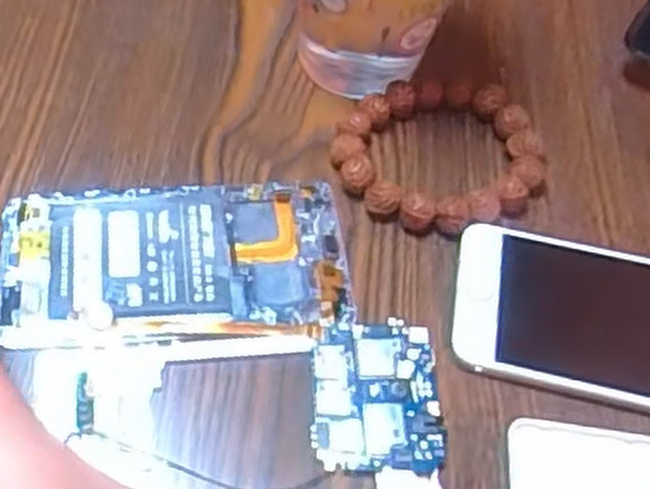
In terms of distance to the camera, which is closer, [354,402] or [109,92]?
[354,402]

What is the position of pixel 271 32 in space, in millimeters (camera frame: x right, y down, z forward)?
(-27, -107, 435)

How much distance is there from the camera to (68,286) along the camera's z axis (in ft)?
1.118

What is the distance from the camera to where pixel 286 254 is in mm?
363

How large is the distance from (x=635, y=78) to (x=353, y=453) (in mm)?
240

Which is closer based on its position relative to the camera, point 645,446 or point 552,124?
point 645,446

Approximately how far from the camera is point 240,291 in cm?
35.1

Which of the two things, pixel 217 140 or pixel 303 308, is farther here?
pixel 217 140

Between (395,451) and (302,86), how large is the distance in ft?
0.595

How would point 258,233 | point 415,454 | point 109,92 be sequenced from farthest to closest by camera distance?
point 109,92
point 258,233
point 415,454

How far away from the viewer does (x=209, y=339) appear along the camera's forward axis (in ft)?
1.110

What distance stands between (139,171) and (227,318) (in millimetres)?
85

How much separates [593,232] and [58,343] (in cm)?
22.7

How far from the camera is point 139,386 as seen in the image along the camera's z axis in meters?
0.329

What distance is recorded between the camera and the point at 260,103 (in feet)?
1.348

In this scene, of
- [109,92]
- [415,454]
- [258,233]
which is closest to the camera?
[415,454]

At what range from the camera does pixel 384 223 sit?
383mm

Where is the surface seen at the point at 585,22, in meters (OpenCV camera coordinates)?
(0.130, -0.115, 0.471)

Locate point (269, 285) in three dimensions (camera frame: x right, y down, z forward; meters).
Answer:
(-0.023, 0.016, 0.353)

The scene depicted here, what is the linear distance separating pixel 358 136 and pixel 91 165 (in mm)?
120

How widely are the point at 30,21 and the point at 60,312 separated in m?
0.171

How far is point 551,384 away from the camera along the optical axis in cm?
35.0

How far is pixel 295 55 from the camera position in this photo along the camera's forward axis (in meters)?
0.425
